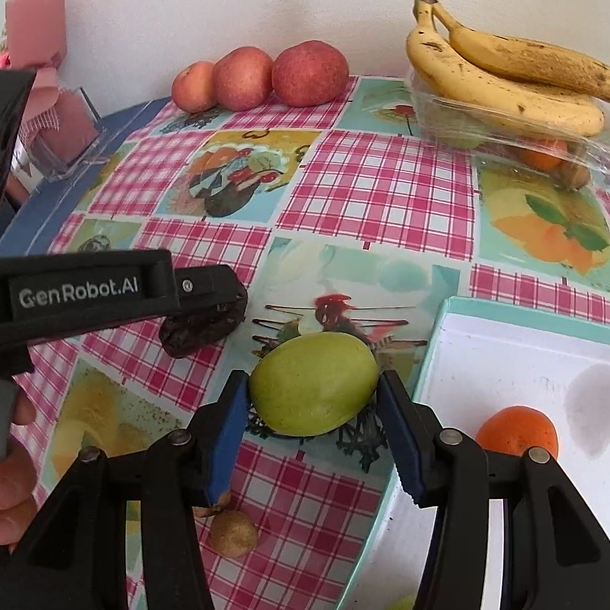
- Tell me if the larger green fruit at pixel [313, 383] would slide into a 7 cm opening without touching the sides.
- Yes
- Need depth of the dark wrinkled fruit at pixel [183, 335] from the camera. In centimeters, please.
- 15.5 cm
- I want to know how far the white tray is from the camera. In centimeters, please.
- 13.3 cm
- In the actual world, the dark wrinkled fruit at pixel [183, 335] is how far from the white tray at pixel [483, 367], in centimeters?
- 15.3 cm
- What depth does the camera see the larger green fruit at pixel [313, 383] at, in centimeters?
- 10.4 cm
